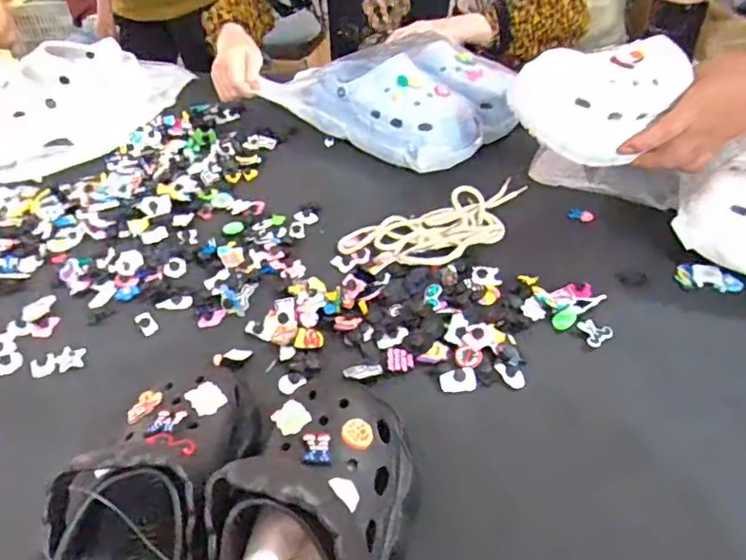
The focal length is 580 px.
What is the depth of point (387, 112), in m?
0.780
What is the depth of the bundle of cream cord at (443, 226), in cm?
66.9
